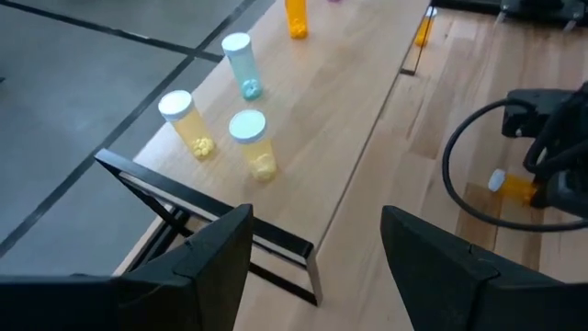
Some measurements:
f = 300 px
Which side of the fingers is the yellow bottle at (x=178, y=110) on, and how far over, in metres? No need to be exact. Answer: Left by 0.10m
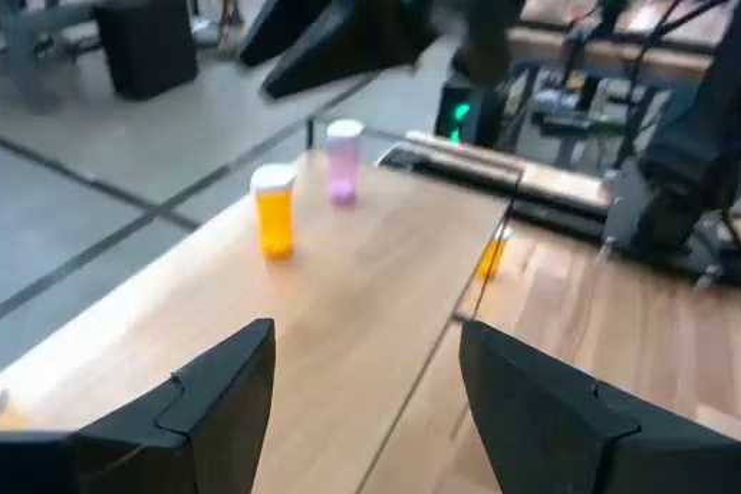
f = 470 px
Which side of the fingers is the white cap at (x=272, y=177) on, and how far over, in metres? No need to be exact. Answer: Left by 0.05m
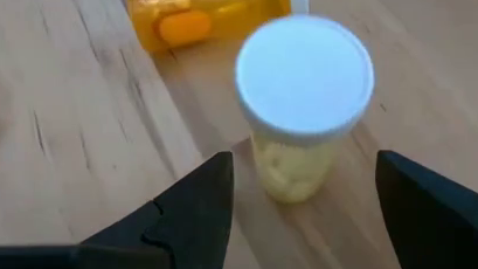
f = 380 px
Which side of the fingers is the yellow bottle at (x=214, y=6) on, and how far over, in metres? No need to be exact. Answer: Left by 0.03m
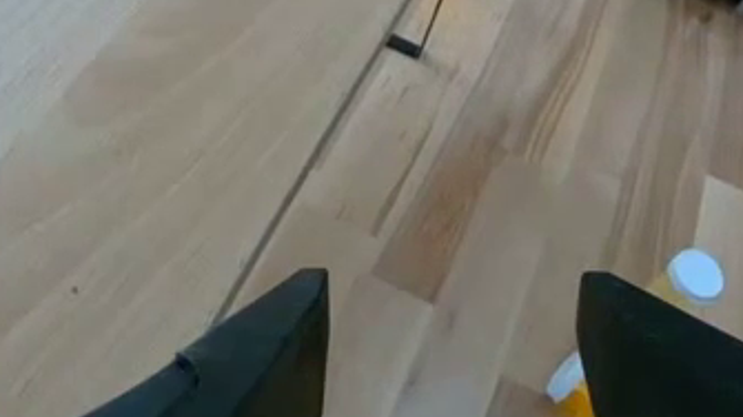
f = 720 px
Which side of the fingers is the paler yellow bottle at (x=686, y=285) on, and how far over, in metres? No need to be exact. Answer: Right by 0.13m
